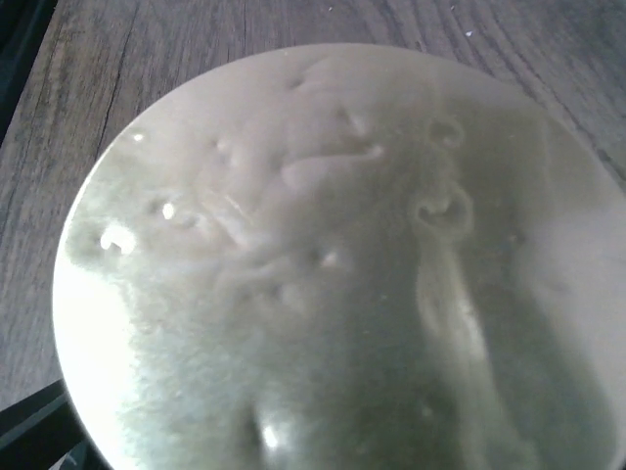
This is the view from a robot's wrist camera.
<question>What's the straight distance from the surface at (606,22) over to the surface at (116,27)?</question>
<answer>9.9 inches</answer>
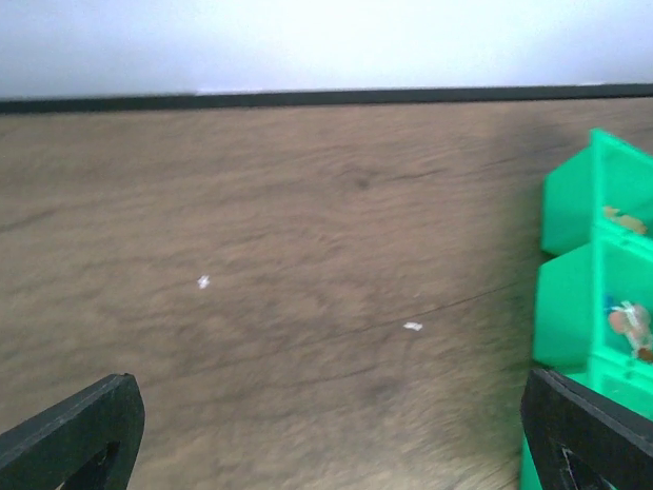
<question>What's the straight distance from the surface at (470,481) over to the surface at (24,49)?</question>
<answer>18.8 inches</answer>
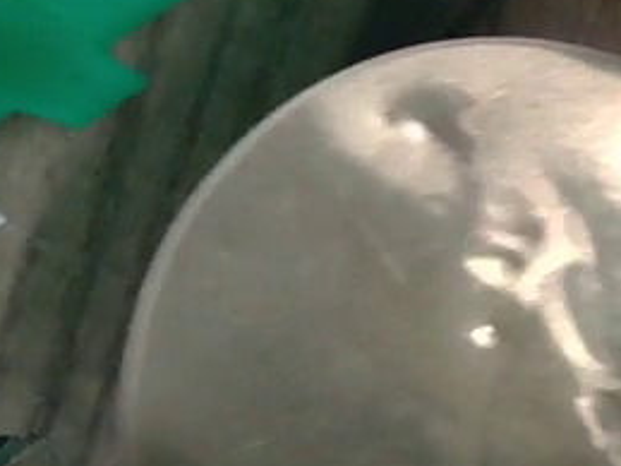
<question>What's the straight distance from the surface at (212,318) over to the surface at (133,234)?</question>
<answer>2.8 inches</answer>
